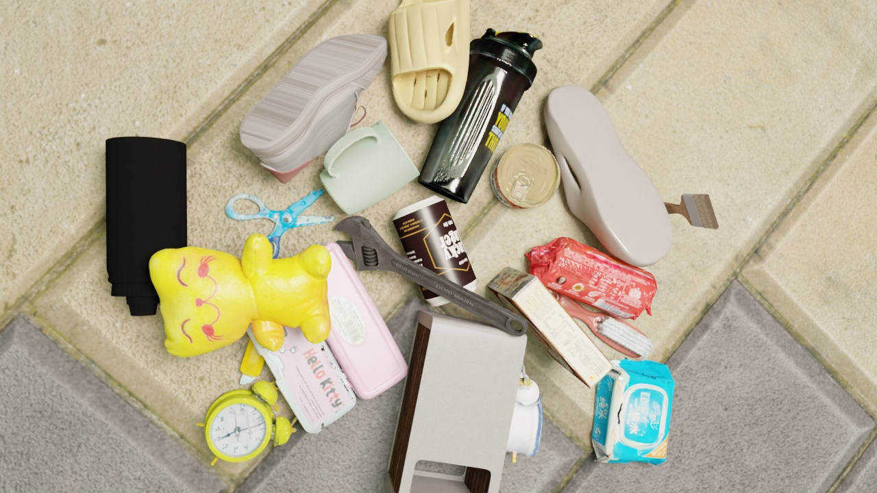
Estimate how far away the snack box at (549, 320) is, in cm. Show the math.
Opposite edges: (501, 270), (601, 378)
True span across the view ≈ 18.3 cm
Apparent span = √((601 - 501)² + (378 - 270)²) = 147 px
Focal length ≈ 630 px
Depth = focal length × true span / apparent span = 630 × 18.3 / 147 = 78.4 cm
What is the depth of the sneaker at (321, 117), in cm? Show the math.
Opposite edges: (384, 38), (260, 163)
True span across the view ≈ 21.8 cm
Apparent span = √((384 - 260)² + (163 - 38)²) = 176 px
Depth = focal length × true span / apparent span = 630 × 21.8 / 176 = 78.0 cm
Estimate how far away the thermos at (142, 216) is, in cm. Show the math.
Opposite edges: (146, 137), (146, 315)
True span across the view ≈ 20.7 cm
Apparent span = 315 - 137 = 178 px
Depth = focal length × true span / apparent span = 630 × 20.7 / 178 = 73.3 cm
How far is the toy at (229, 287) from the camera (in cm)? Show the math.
Opposite edges: (150, 278), (331, 264)
True span across the view ≈ 20.4 cm
Apparent span = √((331 - 150)² + (278 - 264)²) = 182 px
Depth = focal length × true span / apparent span = 630 × 20.4 / 182 = 70.6 cm
